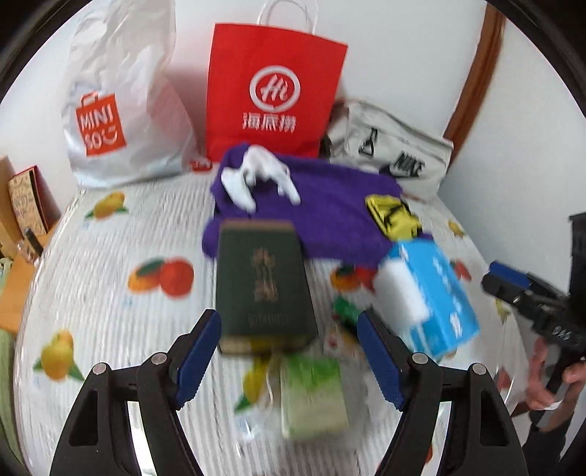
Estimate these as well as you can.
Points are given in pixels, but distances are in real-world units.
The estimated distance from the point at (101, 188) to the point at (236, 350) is 0.370 meters.
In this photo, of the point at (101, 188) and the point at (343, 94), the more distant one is the point at (343, 94).
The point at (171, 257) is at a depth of 0.246 meters.
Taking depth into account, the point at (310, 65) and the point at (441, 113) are 0.518 meters apart.
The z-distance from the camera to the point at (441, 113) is 0.489 meters.
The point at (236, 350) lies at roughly 0.178 meters from the camera.
